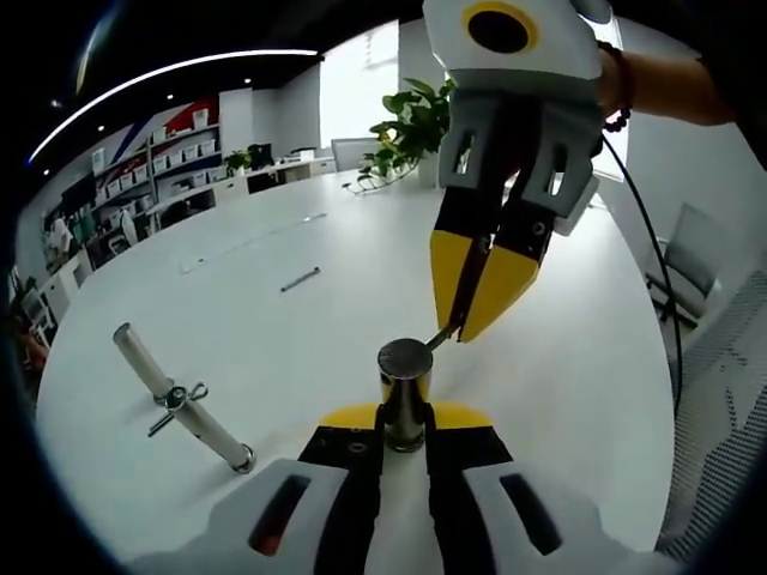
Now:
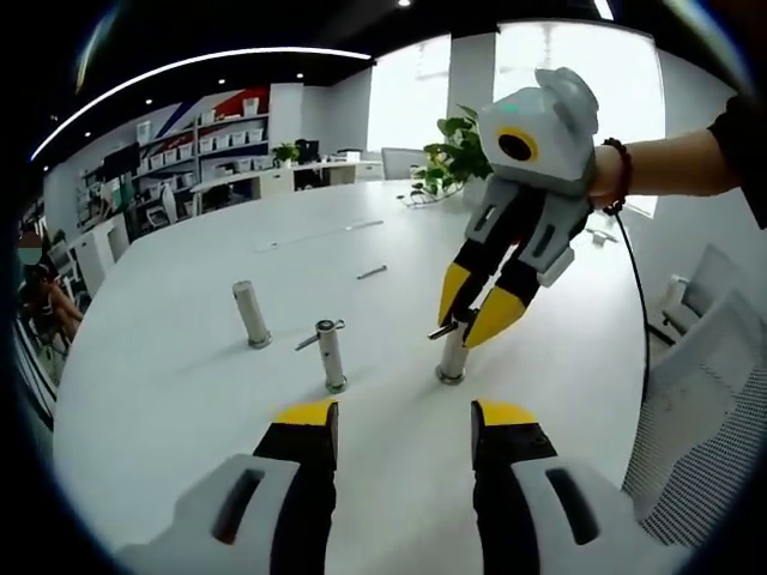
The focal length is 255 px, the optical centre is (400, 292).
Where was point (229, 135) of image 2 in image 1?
[181, 151]
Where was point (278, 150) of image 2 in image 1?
[230, 158]
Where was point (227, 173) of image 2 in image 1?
[182, 189]
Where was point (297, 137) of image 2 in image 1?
[250, 143]
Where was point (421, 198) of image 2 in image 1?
[370, 183]
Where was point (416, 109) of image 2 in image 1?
[367, 99]
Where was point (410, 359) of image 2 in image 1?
hidden
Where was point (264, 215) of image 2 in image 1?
[203, 227]
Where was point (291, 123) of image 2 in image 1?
[243, 130]
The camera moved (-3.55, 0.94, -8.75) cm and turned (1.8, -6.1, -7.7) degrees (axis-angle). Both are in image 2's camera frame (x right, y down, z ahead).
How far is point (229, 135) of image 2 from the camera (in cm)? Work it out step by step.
Same point in image 1: (181, 151)
Lens distortion: too large to triangulate
Estimated depth ≈ 332.6 cm
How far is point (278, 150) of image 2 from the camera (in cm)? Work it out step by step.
Same point in image 1: (230, 158)
Lens distortion: too large to triangulate
Estimated depth ≈ 271.5 cm
